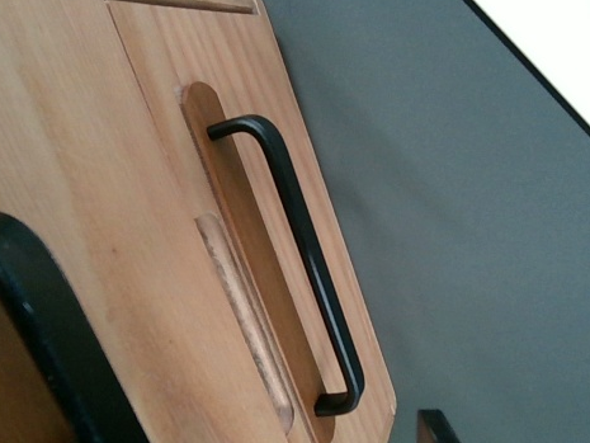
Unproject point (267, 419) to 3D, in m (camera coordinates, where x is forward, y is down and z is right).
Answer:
(0.224, 0.093, -0.013)

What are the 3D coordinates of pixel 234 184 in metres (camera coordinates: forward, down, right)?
(0.244, -0.018, -0.030)

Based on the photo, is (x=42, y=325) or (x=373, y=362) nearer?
(x=42, y=325)

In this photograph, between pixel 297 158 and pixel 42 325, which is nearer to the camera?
pixel 42 325

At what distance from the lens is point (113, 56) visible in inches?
7.44

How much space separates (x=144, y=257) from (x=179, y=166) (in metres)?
0.049

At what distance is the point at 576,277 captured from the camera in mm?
323

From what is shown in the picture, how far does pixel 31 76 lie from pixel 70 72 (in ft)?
0.055

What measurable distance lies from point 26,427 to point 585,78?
12.49 inches

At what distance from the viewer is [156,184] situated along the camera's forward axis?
193 millimetres

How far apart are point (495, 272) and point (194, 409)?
24.4 centimetres

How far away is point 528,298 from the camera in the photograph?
0.340 metres

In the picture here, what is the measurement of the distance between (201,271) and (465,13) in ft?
0.734

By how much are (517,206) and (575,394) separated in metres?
0.152

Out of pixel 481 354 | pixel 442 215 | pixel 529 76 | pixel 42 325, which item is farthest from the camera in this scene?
pixel 481 354

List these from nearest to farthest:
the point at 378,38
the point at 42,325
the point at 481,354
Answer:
the point at 42,325 → the point at 378,38 → the point at 481,354

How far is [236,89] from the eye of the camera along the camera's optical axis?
273 mm

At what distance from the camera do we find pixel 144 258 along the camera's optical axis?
6.96 inches

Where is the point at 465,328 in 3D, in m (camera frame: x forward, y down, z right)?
(0.365, 0.081, 0.129)

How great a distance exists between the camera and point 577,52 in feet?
0.925

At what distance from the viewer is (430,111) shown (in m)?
0.324

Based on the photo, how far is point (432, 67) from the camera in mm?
316

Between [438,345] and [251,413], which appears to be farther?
[438,345]
